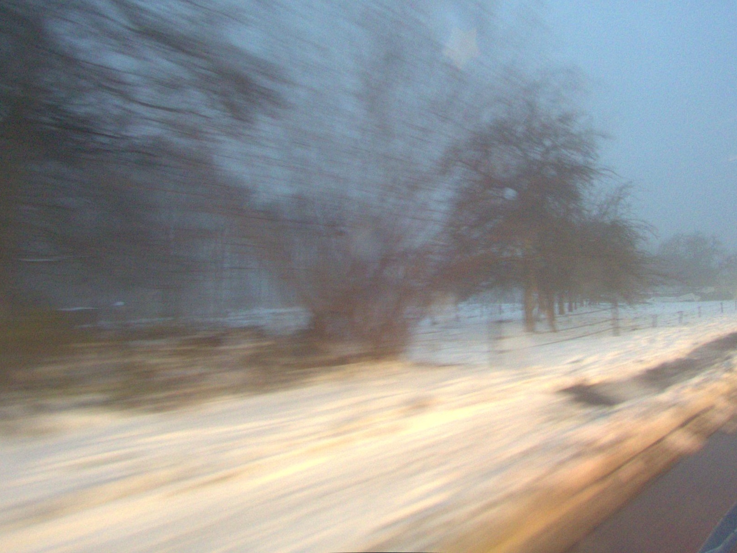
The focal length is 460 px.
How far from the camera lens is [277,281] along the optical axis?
5.32 m

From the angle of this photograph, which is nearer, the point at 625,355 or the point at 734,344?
the point at 625,355

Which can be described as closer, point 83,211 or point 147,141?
point 147,141

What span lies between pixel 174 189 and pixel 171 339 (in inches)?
107

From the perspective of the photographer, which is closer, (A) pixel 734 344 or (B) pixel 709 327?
(A) pixel 734 344

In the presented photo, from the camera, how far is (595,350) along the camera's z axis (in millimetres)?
8307

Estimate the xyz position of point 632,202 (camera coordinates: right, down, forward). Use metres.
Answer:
(11.75, -3.14, 19.86)

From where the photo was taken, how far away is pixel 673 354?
8.10 meters

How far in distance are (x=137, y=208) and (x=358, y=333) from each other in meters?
3.54

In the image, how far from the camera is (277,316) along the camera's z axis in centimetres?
631

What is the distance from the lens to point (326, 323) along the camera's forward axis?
6.40 metres

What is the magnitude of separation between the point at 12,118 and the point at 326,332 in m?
4.04

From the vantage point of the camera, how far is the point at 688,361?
7.80 meters

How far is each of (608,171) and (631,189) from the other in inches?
349

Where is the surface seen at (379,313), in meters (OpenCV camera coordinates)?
(0.16, 0.48, 6.16)

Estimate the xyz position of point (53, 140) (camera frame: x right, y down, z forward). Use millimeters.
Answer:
(-3617, -1504, 5400)

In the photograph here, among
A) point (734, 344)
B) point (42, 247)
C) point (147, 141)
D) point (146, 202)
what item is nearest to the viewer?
point (146, 202)

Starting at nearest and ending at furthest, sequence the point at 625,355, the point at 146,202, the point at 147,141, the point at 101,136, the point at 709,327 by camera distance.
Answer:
the point at 101,136, the point at 146,202, the point at 147,141, the point at 625,355, the point at 709,327

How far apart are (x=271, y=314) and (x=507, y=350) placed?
18.1ft

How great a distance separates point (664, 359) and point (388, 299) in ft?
16.9

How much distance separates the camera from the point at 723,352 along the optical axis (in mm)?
8408

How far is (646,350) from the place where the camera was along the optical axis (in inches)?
326

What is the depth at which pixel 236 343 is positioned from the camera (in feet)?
21.7
